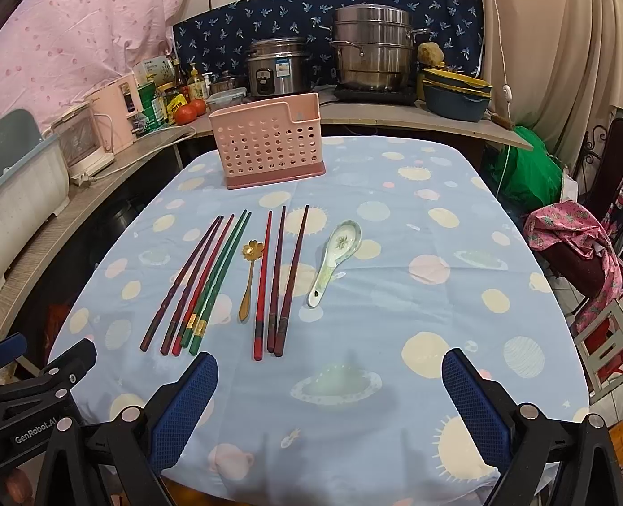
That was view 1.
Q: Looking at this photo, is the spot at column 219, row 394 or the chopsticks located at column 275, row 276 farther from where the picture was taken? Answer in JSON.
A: {"result": "chopsticks located at column 275, row 276"}
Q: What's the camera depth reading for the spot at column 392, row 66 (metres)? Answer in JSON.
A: {"result_m": 0.737}
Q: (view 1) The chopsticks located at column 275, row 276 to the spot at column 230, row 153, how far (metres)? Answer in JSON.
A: {"result_m": 0.270}
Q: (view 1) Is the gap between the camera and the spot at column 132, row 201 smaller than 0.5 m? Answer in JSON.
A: {"result": false}
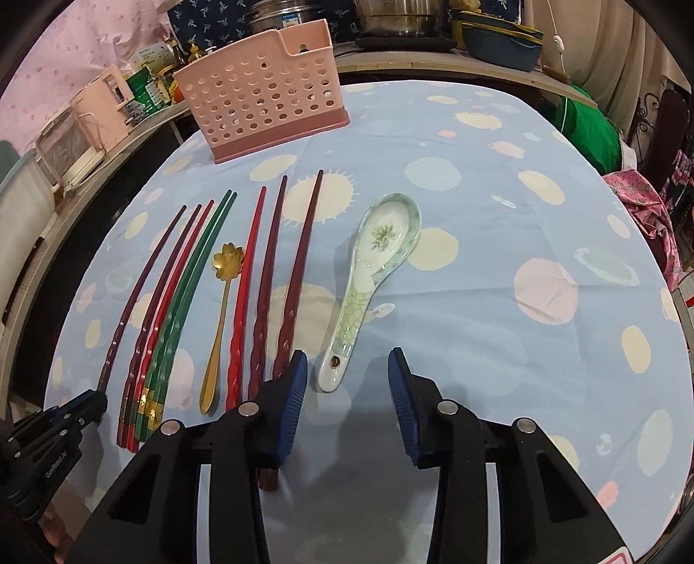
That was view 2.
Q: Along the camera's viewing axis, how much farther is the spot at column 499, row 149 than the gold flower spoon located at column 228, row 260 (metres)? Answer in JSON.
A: {"result_m": 0.036}
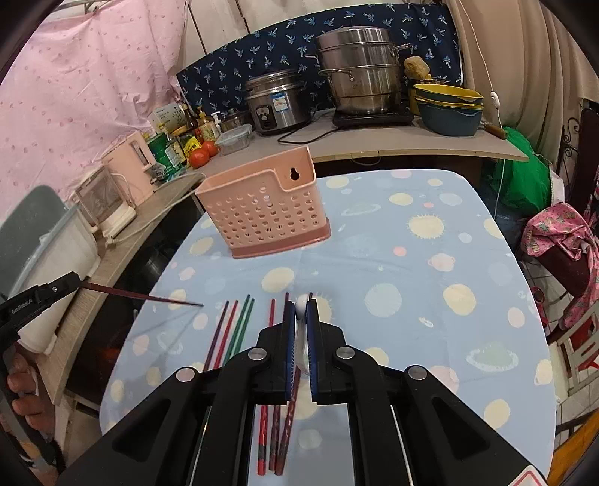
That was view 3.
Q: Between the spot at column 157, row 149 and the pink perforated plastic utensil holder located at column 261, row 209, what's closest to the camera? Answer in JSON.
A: {"result": "pink perforated plastic utensil holder located at column 261, row 209"}
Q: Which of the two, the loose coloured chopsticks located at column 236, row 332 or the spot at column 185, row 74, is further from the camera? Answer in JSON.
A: {"result": "spot at column 185, row 74"}
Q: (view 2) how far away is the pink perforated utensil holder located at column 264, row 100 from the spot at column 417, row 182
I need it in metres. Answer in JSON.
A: {"result_m": 0.203}
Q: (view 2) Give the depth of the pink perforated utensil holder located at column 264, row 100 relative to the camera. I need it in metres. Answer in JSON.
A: {"result_m": 0.238}
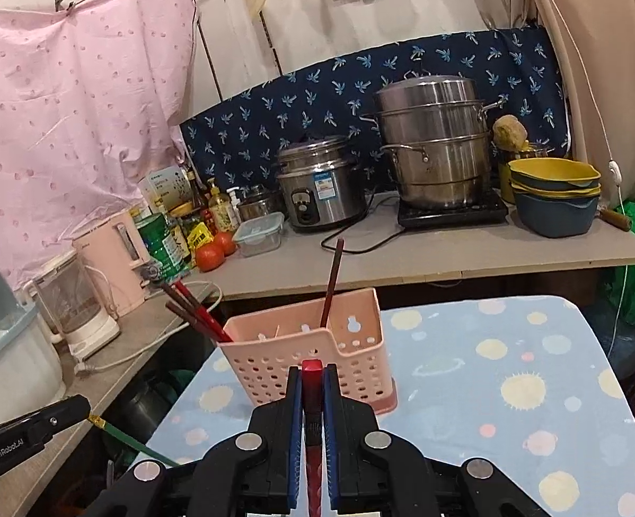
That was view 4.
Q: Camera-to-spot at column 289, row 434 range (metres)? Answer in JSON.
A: {"result_m": 0.077}
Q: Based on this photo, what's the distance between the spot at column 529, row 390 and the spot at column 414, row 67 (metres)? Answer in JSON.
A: {"result_m": 0.996}
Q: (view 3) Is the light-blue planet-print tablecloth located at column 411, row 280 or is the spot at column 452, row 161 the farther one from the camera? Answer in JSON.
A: {"result": "spot at column 452, row 161"}
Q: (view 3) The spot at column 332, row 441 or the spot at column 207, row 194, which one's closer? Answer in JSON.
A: {"result": "spot at column 332, row 441"}
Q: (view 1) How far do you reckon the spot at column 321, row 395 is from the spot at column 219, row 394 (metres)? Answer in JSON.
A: {"result_m": 0.092}
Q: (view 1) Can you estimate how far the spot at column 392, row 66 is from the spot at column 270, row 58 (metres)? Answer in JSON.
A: {"result_m": 0.428}
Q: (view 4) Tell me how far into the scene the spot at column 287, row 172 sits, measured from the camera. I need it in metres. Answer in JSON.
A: {"result_m": 0.930}
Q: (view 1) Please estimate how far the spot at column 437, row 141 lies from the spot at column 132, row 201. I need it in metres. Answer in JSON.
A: {"result_m": 0.924}
